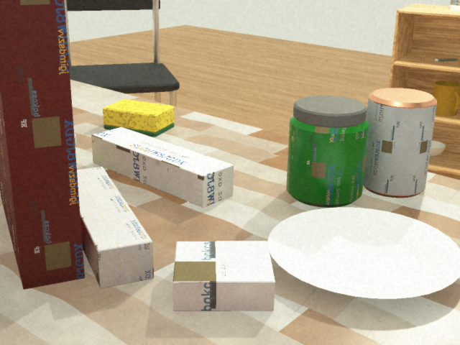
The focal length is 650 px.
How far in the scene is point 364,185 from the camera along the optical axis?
750mm

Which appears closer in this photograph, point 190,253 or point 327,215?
point 190,253

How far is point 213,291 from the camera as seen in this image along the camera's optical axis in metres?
0.508

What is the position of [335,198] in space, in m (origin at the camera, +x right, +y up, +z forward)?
(0.112, -0.027, 0.694)

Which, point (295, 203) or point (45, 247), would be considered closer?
point (45, 247)

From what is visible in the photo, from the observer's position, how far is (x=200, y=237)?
63.4 cm

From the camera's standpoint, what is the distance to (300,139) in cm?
68.6

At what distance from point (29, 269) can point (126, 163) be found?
0.257 meters

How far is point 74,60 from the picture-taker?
16.896 ft

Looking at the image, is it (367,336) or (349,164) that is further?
(349,164)

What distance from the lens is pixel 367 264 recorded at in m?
0.582

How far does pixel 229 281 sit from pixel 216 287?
1.1cm

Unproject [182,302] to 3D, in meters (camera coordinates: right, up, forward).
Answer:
(-0.037, -0.102, 0.511)

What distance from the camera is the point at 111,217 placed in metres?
0.589

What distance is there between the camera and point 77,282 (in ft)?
1.815

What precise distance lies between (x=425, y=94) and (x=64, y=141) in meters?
0.414

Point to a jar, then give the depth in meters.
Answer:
(327, 151), 0.676 meters

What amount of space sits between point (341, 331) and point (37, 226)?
0.833ft
